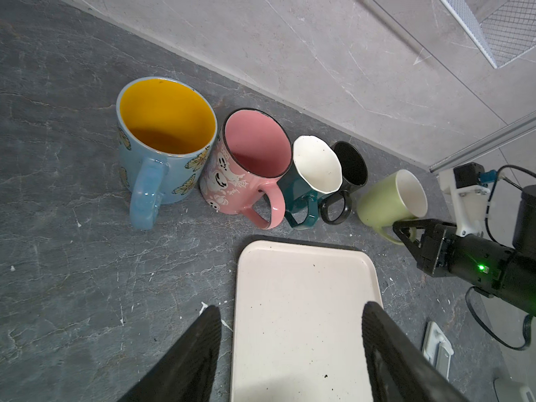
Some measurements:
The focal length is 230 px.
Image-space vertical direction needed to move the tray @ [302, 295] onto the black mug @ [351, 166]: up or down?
up
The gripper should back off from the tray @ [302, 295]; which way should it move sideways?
left
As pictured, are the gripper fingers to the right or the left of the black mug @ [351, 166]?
left
